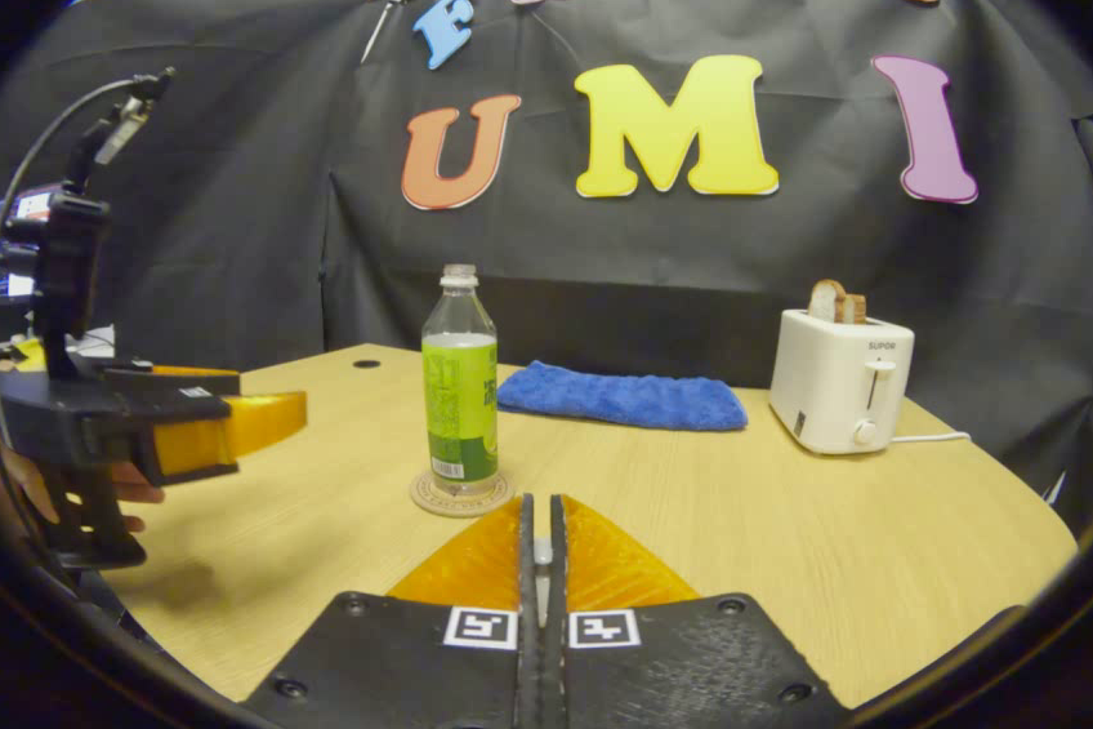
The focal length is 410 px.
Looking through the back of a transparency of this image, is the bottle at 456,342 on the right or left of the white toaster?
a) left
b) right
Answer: b)
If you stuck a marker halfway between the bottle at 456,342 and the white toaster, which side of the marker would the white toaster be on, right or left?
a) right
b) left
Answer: a)
